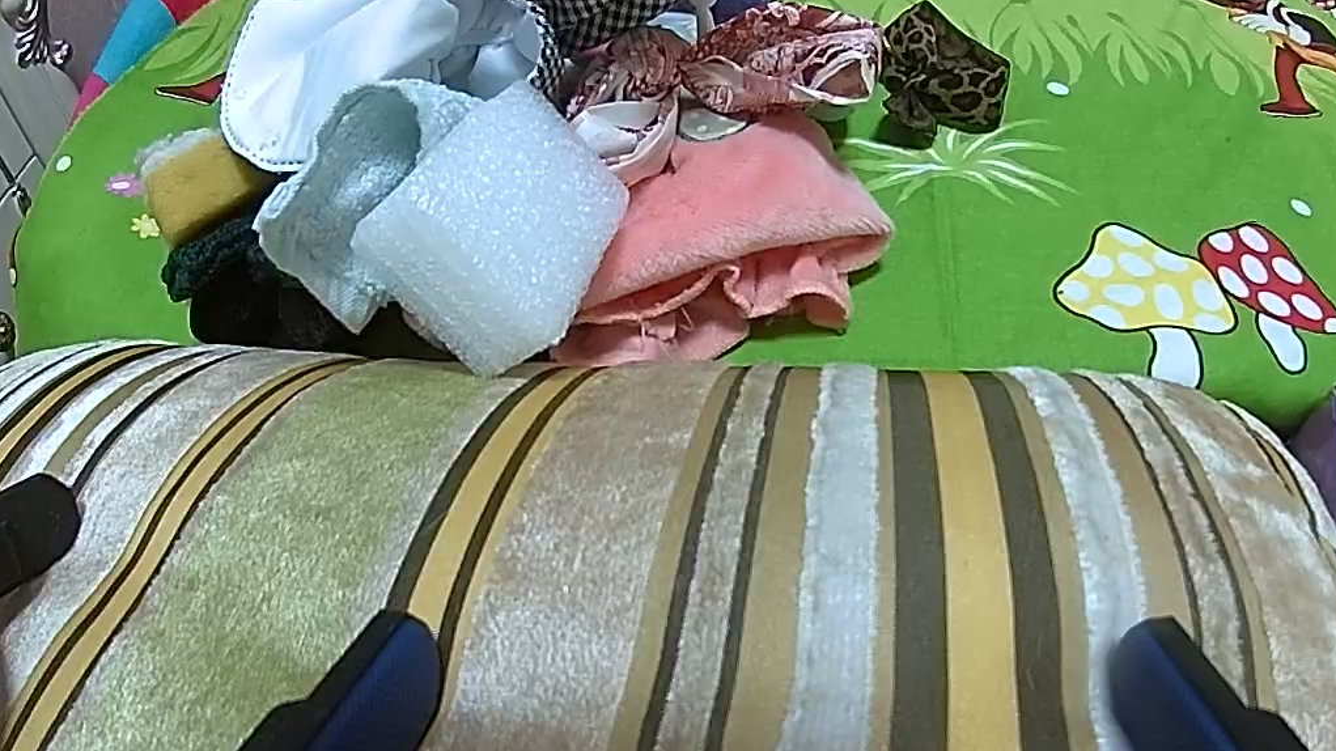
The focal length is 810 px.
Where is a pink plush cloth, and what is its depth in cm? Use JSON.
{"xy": [753, 228], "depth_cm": 21.6}
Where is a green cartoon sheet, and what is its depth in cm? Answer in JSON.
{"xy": [1276, 162], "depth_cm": 29.7}
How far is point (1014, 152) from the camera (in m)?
0.297
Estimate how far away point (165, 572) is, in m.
0.113
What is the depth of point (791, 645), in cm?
10.6
